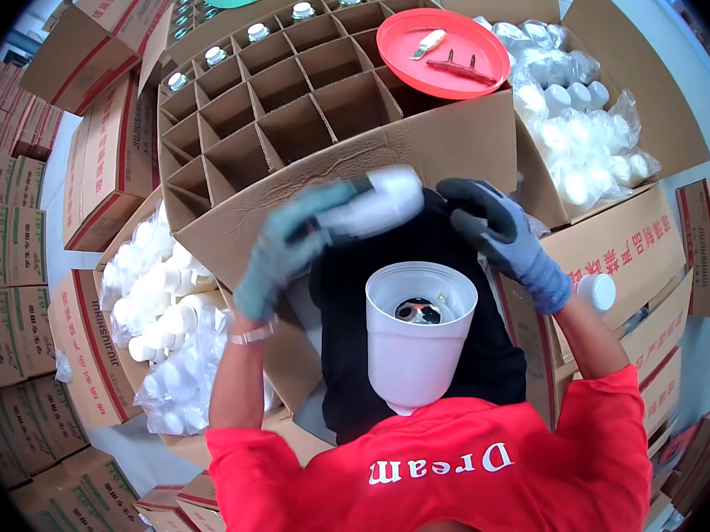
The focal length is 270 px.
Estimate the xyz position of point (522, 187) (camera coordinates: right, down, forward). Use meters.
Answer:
(0.429, -0.201, 0.579)

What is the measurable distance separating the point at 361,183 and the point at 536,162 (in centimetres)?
49.7

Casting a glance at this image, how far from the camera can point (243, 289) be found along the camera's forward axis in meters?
0.280

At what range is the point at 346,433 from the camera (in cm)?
43.8

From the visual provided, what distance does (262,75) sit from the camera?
0.411 meters

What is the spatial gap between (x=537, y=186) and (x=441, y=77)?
342 mm

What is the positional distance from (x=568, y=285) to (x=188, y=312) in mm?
792

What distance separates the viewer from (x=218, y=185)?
17.42 inches

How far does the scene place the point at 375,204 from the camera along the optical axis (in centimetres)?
26.3

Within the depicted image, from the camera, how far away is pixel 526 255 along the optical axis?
233 millimetres

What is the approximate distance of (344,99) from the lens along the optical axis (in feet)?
1.397

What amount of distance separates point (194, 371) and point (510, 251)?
724mm

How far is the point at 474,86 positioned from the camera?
36.5 centimetres

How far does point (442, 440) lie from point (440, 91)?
516 mm

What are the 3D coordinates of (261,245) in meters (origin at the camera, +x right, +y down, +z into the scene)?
(-0.096, -0.022, 0.269)

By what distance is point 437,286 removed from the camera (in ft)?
1.119

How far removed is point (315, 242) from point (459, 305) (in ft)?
0.683

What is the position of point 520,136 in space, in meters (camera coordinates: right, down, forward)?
(0.395, -0.308, 0.507)
